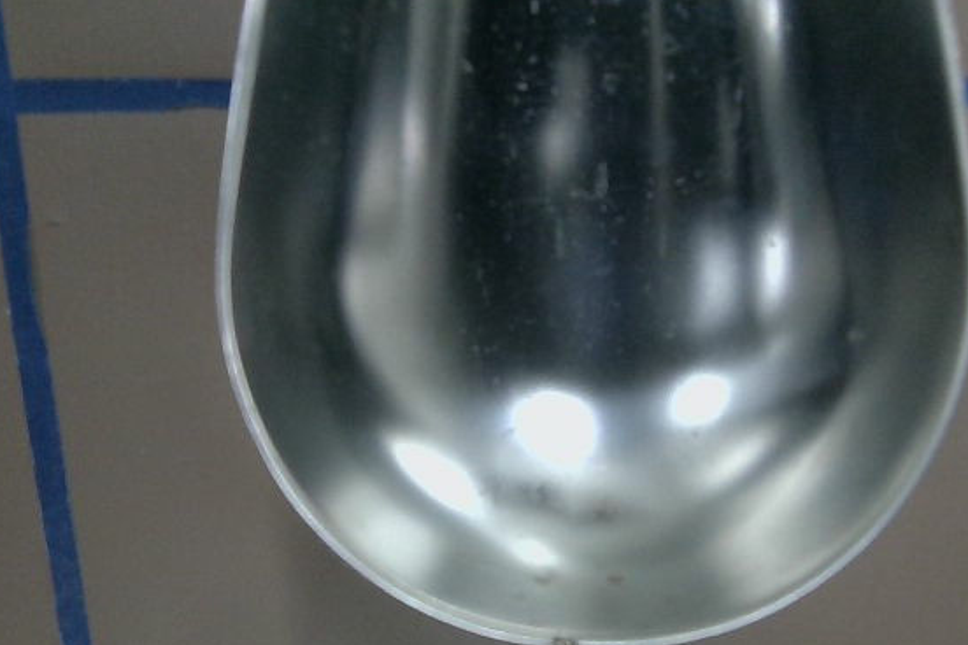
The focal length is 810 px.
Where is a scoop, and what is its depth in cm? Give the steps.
Location: (597, 279)
Edge pixels: (244, 415), (947, 415)
Apparent size = 947 − 244 = 703 px
True size ≈ 12.8 cm
Distance = focal length × true size / apparent size = 810 × 12.8 / 703 = 14.7 cm
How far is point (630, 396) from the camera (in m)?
0.146
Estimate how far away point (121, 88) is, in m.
0.245
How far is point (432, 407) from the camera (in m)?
0.145
